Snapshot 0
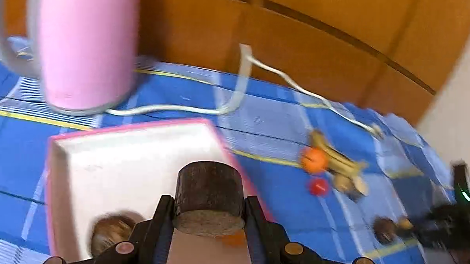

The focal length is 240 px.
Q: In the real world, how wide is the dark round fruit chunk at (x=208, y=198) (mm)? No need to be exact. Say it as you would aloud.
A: Thirty-two millimetres
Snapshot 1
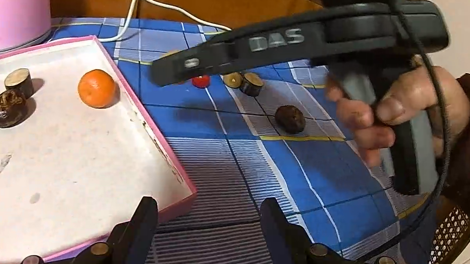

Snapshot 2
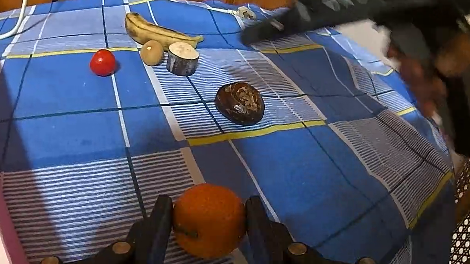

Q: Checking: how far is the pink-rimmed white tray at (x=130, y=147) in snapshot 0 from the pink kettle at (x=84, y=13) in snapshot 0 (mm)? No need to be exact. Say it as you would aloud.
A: One hundred fifty-nine millimetres
